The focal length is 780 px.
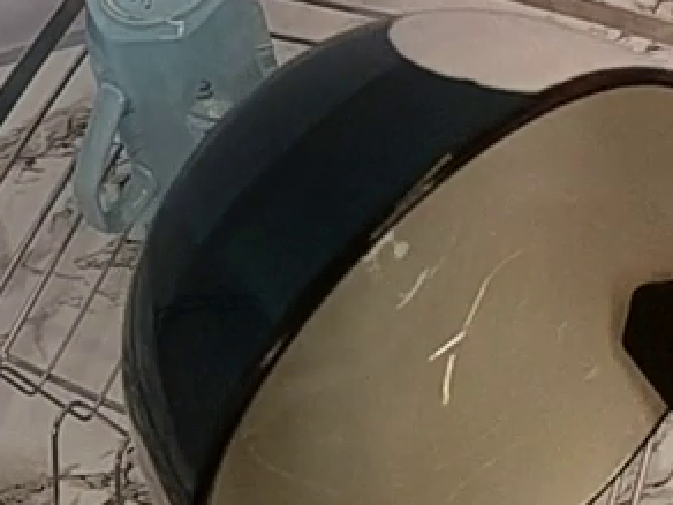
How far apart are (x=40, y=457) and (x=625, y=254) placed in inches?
11.66

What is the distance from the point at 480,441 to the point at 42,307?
28.4 cm

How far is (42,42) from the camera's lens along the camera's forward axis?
0.466 m

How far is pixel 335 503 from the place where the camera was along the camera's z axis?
0.156m

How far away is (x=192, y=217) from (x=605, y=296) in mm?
92

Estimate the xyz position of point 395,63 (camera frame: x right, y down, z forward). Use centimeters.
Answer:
(0.7, -2.3, 9.4)

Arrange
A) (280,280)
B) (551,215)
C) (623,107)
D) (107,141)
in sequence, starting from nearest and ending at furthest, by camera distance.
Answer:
(280,280) → (623,107) → (551,215) → (107,141)

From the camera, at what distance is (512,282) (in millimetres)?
152

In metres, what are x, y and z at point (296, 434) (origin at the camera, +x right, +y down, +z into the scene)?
(-0.008, 0.037, 0.156)

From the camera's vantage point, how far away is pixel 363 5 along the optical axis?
46.2cm

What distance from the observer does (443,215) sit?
0.138 metres

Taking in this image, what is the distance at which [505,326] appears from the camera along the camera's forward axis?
6.16 inches

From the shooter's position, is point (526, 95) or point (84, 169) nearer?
point (526, 95)

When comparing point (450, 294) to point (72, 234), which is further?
point (72, 234)

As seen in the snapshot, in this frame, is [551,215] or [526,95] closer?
[526,95]

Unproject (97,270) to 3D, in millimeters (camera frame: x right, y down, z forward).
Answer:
(-123, 10, 389)

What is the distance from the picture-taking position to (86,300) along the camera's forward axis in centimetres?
38.1

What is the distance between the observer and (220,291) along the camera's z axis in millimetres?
89

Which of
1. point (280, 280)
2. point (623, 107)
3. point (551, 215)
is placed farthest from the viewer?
point (551, 215)

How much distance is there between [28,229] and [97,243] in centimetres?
4.4

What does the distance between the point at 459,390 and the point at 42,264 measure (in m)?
0.295

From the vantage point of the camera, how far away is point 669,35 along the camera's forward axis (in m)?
0.439

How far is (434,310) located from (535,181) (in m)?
0.034
